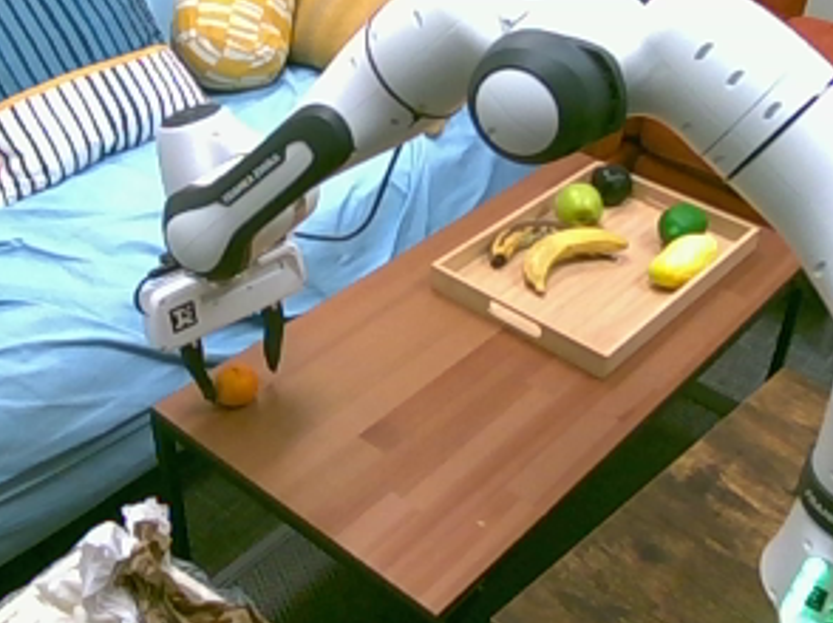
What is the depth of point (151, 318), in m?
1.235
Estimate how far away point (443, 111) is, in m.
0.971
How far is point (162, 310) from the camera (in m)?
1.233
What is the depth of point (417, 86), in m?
0.942
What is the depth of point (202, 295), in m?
1.262
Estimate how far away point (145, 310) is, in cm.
123.9
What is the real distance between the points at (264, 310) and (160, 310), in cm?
14.3
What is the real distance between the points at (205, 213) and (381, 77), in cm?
22.9
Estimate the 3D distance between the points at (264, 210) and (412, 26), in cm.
22.7
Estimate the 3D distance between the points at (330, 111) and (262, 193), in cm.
10.7
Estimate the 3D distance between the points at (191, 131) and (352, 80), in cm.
25.0
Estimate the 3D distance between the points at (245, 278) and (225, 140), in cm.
19.3
